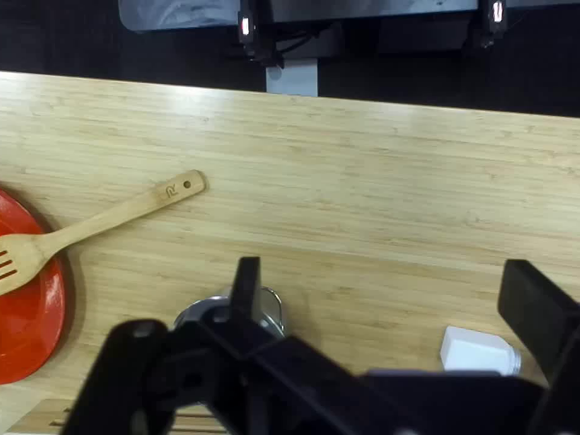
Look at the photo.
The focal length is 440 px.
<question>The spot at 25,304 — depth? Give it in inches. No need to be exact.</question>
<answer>Roughly 21 in</answer>
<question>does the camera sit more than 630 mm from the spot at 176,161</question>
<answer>Nope</answer>
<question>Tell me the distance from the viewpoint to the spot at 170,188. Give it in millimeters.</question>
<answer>Roughly 460 mm</answer>
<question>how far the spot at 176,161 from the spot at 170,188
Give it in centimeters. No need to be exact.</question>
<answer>Roughly 3 cm</answer>
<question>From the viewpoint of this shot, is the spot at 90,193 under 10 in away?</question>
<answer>Nope</answer>
